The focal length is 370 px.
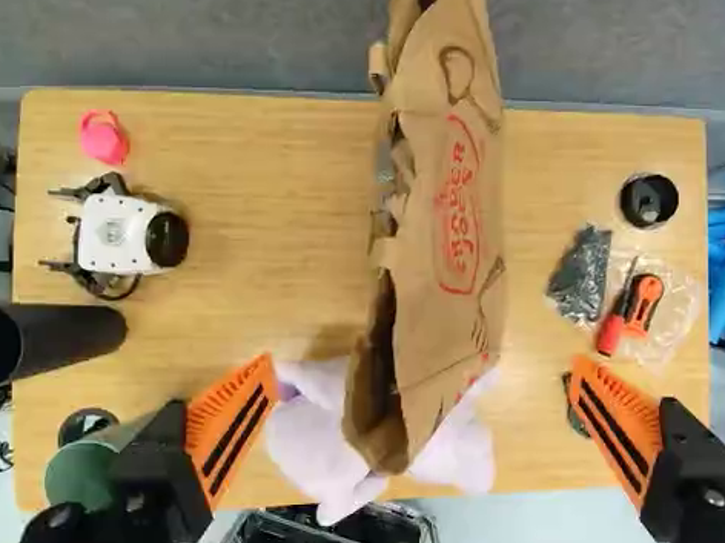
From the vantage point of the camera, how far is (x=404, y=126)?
0.827ft

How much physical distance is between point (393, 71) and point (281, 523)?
924mm

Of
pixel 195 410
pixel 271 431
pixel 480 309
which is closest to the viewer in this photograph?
pixel 195 410

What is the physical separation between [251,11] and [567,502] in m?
1.56

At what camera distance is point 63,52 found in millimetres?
579

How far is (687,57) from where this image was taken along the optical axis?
0.45 metres

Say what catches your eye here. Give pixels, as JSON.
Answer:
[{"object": "brown paper bag", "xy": [449, 210]}]

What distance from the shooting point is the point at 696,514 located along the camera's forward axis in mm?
83

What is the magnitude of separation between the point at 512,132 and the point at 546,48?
0.12m

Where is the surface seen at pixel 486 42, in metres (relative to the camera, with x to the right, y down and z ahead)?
(0.108, -0.201, 0.314)

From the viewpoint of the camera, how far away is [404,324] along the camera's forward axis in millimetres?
244

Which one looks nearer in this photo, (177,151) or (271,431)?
(271,431)

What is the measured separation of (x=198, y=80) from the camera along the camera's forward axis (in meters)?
0.63

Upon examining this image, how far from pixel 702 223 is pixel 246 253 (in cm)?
73.1

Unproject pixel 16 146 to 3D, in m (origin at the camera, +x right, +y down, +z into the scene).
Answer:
(-0.681, -0.248, 0.850)

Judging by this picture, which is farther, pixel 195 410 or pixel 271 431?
pixel 271 431

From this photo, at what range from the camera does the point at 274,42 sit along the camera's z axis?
0.52 metres

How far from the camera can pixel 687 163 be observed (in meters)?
0.53
